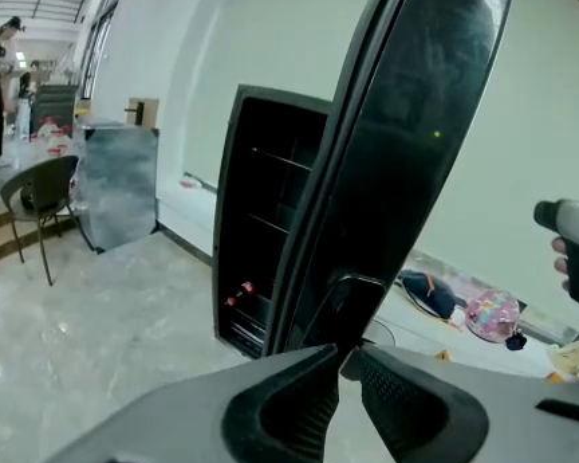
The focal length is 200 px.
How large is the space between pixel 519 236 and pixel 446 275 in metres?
0.462

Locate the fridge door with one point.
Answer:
[418,102]

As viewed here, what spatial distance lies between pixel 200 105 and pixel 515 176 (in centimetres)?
202.2

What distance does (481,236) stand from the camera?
2.356 feet

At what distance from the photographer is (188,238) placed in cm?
153.1

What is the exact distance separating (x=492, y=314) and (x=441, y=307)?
26.9cm

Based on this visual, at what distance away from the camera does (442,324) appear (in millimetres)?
772

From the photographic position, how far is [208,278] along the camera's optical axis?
1.327 meters

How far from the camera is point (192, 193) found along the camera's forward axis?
1.601 meters

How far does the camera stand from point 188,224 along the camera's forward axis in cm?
148.5

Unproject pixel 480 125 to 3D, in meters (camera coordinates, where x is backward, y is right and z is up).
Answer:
(-0.613, 0.834, 0.522)

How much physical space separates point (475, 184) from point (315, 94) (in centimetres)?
94.0

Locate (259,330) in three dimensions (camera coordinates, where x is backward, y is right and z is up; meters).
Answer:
(-0.874, -0.150, -0.440)

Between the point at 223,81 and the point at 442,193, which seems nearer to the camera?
the point at 442,193

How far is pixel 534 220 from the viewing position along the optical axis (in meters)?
0.543

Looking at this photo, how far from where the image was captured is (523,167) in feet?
1.750

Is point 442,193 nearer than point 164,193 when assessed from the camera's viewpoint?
Yes

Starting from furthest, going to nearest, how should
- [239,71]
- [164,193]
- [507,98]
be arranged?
[164,193], [239,71], [507,98]
